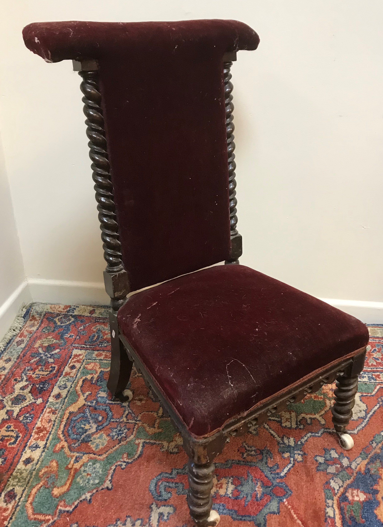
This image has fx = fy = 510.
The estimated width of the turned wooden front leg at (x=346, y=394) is 4.7 cm.
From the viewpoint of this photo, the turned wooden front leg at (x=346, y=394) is 115.6 cm away.
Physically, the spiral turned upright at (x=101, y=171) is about 41.2 cm in length.
